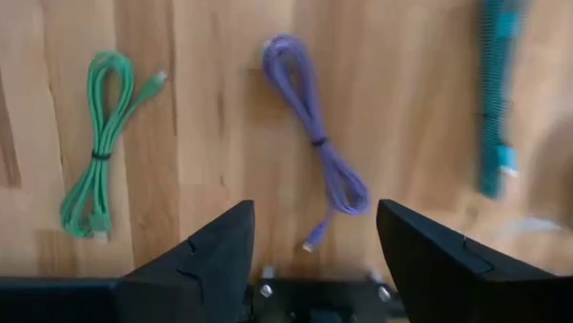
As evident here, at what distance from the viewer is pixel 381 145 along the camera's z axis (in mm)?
260

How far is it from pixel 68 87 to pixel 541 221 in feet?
1.432

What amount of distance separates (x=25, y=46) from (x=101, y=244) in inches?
6.92

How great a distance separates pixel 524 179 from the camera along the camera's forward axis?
0.272 meters

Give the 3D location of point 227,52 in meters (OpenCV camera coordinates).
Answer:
(-0.046, -0.084, 0.235)

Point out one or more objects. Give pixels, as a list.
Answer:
- green cable [98,161]
- teal cable [496,102]

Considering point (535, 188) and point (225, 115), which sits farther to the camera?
point (535, 188)

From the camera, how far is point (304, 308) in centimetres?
27.3

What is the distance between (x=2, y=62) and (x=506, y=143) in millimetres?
411

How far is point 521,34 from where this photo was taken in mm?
234

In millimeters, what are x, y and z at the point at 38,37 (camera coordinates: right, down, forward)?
(-187, -93, 229)

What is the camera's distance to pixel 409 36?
234 mm

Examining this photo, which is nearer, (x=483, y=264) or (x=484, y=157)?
(x=483, y=264)

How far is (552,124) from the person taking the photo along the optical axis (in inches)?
10.09

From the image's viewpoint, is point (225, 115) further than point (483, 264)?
Yes

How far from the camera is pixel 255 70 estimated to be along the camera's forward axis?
0.240 metres

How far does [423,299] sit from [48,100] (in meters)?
0.294

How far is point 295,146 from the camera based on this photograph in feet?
0.851
